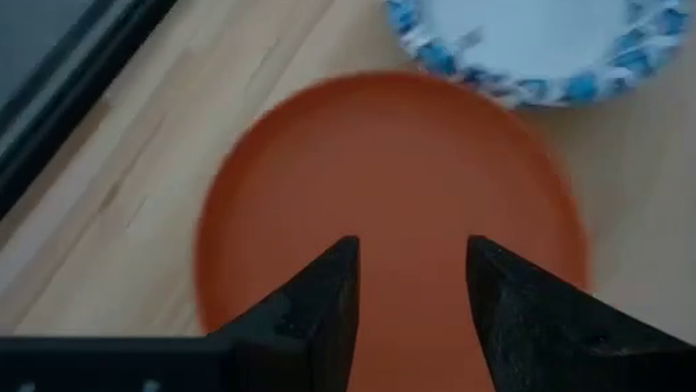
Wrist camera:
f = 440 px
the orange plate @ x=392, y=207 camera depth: 253 mm
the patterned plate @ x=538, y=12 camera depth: 281 mm
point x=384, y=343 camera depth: 230 mm
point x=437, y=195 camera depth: 249 mm
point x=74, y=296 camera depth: 334 mm
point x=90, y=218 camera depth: 351 mm
